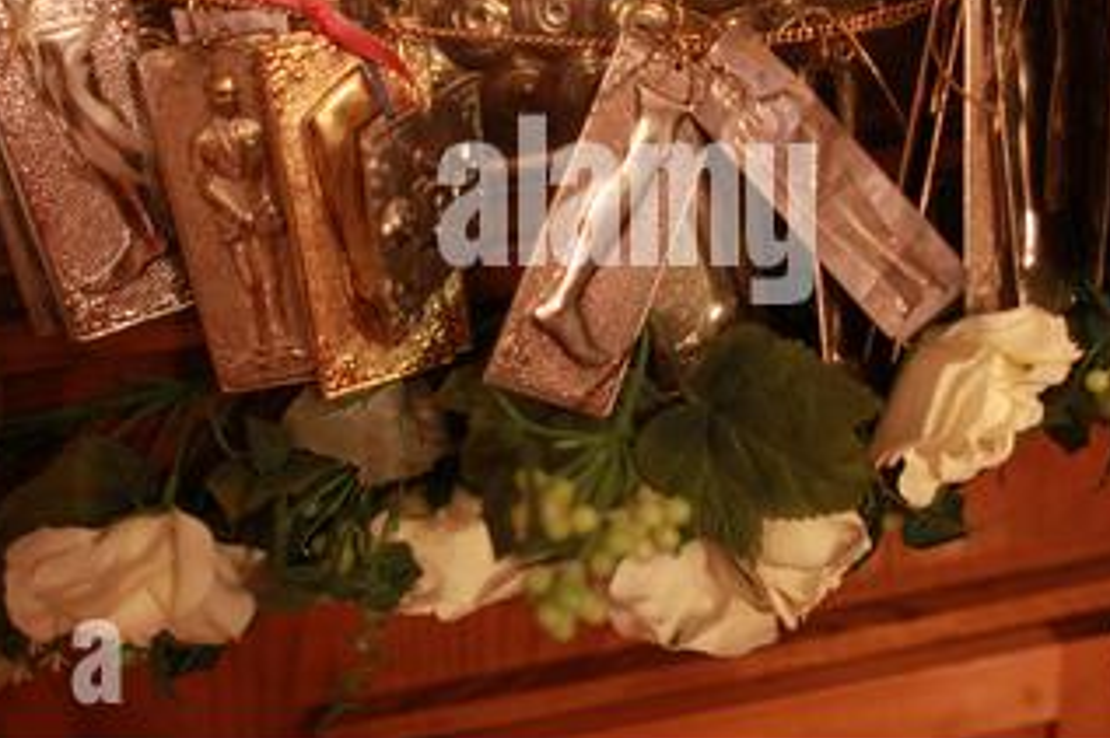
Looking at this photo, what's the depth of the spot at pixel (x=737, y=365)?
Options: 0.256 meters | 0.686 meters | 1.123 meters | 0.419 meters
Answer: 0.419 meters
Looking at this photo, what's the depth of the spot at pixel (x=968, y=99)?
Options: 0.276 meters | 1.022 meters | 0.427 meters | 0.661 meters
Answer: 0.427 meters
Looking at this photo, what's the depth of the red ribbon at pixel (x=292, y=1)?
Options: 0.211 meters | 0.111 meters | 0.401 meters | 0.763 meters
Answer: 0.401 meters
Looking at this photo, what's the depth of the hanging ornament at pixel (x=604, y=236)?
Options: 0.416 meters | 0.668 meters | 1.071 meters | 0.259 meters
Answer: 0.416 meters
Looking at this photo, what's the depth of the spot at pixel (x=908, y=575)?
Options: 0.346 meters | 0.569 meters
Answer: 0.569 meters
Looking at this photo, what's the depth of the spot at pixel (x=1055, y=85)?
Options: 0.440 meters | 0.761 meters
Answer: 0.440 meters
